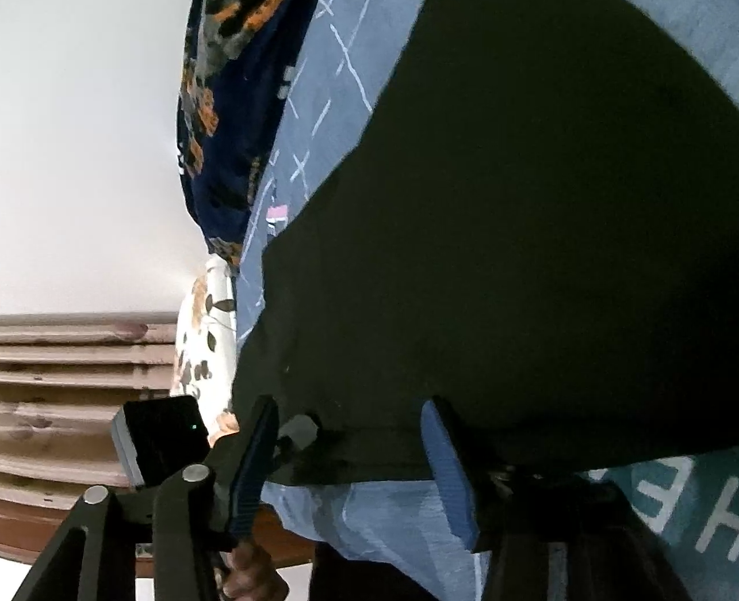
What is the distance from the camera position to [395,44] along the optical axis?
0.529 feet

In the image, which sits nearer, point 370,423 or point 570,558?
point 570,558

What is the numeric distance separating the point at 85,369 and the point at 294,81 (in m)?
1.193

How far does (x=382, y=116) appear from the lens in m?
0.148

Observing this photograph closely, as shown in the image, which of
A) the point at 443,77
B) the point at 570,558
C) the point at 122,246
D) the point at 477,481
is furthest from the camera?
the point at 122,246

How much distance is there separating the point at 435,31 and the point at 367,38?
0.384 feet

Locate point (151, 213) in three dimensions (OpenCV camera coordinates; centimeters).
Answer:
(-55.0, -22.6, 75.9)

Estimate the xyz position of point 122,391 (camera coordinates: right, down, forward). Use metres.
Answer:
(-0.862, 0.313, 0.990)

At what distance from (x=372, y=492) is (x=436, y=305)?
0.117 m

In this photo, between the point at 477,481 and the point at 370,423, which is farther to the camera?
the point at 370,423

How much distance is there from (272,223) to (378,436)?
337 mm

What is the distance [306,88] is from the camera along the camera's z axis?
31.4 cm

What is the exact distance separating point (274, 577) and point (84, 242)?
3.230 ft

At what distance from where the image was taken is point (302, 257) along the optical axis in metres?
0.259

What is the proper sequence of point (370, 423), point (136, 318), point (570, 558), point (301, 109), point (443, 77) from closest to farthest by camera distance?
point (570, 558) → point (443, 77) → point (370, 423) → point (301, 109) → point (136, 318)

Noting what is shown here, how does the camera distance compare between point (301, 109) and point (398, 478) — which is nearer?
point (398, 478)

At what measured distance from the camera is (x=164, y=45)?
41.1 centimetres

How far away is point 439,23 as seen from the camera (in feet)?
0.332

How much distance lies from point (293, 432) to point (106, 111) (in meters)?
0.706

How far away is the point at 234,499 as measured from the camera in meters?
0.069

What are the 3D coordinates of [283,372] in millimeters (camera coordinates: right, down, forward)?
(-76, 63, 304)

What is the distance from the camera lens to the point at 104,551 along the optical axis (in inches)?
1.64

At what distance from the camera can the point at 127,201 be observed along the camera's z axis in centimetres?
69.6
